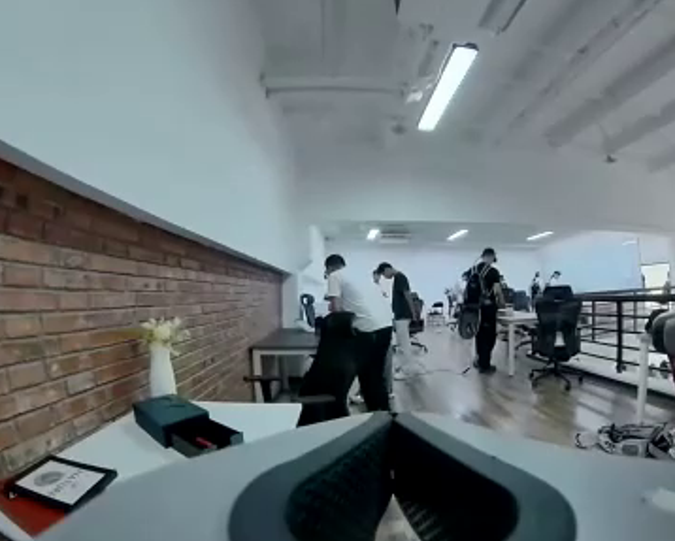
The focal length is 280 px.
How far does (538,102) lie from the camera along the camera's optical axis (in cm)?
253.8

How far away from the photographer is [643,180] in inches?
125.58

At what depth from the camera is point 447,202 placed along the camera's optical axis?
11.695 feet

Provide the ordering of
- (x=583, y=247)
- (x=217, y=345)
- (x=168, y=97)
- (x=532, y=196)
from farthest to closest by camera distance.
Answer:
(x=583, y=247), (x=532, y=196), (x=217, y=345), (x=168, y=97)

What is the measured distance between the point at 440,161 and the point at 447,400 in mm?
3026

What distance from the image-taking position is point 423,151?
356.3 centimetres

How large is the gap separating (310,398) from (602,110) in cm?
431.4

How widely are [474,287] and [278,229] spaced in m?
2.606

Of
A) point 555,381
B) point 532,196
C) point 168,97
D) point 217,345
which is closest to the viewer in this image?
point 168,97

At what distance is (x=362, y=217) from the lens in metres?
3.655

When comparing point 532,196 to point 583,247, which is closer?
point 532,196

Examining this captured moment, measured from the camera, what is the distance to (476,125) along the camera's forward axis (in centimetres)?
329.4

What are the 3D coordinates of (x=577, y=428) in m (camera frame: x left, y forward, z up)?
(-1.859, 1.586, -1.281)

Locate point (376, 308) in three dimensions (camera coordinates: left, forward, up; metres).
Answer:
(-0.272, 1.998, -0.269)

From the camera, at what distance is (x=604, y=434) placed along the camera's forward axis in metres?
1.319

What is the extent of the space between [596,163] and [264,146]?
192.65 inches

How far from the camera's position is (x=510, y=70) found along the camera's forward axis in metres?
2.203

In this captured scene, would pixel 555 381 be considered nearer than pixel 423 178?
Yes

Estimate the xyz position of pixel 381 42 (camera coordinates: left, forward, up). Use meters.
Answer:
(-0.307, 2.011, 1.925)

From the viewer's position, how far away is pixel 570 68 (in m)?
1.895

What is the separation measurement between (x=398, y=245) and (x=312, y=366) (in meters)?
3.365

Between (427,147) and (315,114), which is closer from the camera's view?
(315,114)

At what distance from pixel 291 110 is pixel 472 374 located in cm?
393.7
